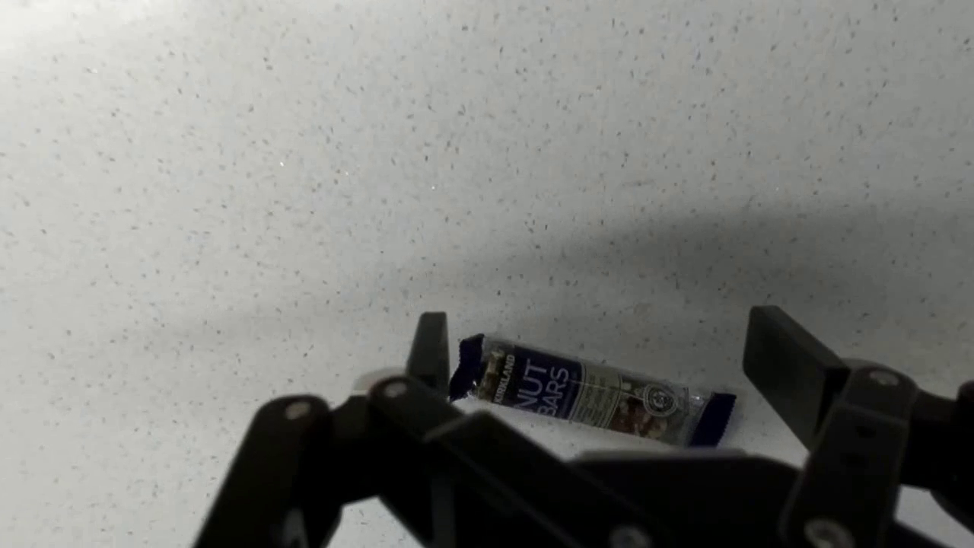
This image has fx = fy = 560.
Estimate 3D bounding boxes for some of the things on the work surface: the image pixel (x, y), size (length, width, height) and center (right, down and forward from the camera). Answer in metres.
- nut bar: [500, 372]; [0.161, 0.037, 0.021]; [0.062, 0.068, 0.319] m

